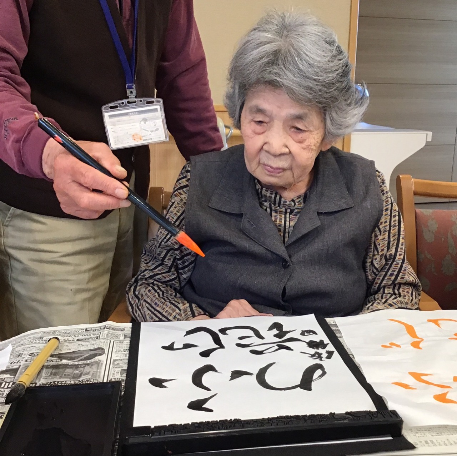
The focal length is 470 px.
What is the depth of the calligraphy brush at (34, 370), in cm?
69.6
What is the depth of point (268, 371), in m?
0.728
